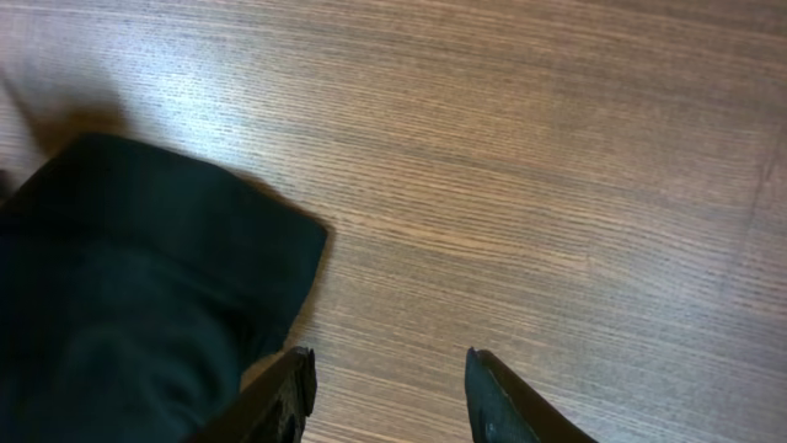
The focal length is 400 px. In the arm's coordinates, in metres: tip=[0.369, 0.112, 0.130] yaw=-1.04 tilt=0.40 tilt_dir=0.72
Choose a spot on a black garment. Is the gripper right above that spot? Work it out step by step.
Black garment: at (160, 260)
Where the gripper would land: (410, 271)
Error right in the picture ~ -0.158 m
Error up in the picture ~ 0.002 m
Picture right, in the arm's axes = (cos(yaw), sin(yaw)) = (cos(-1.04), sin(-1.04)) = (0.506, -0.862)
Picture up, in the arm's axes = (-sin(yaw), cos(yaw)) = (0.862, 0.506)
Move = error right * picture right + error up * picture up = -0.158 * (0.506, -0.862) + 0.002 * (0.862, 0.506) = (-0.078, 0.137) m
Goal = tip + move = (0.369, 0.112) + (-0.078, 0.137) = (0.291, 0.249) m
Length of the move = sqrt((-0.078)**2 + 0.137**2) = 0.158 m
Lined up (within 0.02 m)? 0.158 >= 0.02, so no
